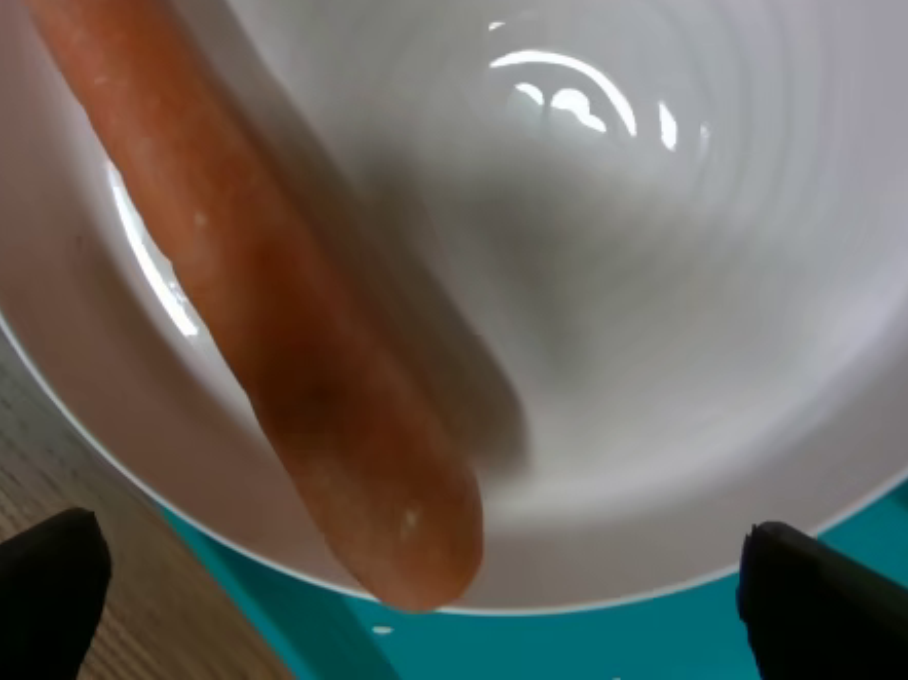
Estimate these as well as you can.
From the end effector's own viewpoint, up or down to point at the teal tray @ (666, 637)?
Down.
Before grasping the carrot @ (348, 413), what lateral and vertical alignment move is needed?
0.012m left, 0.008m up.
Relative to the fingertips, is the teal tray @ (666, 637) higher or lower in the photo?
Lower.
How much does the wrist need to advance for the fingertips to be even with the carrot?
About 0.021m.
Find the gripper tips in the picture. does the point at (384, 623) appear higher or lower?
Lower.
